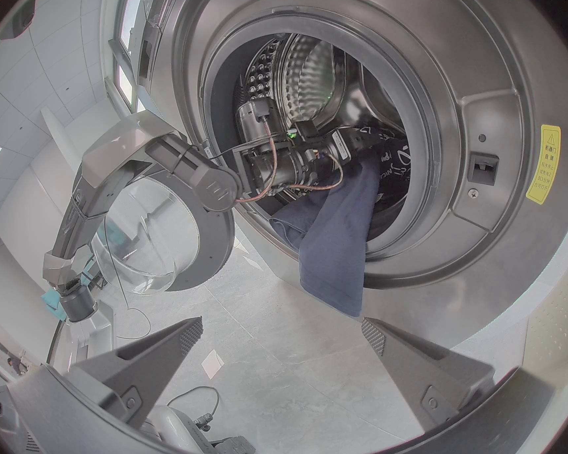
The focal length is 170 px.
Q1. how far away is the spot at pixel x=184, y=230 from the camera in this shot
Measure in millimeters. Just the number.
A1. 351

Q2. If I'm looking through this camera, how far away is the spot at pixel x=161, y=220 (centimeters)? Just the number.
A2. 31.9

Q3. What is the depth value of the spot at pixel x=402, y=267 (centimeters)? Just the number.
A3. 19.0

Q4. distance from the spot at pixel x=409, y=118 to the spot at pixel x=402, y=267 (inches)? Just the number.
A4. 6.9

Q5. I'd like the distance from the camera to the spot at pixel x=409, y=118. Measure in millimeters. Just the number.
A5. 87

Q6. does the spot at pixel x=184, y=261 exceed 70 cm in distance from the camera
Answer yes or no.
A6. no

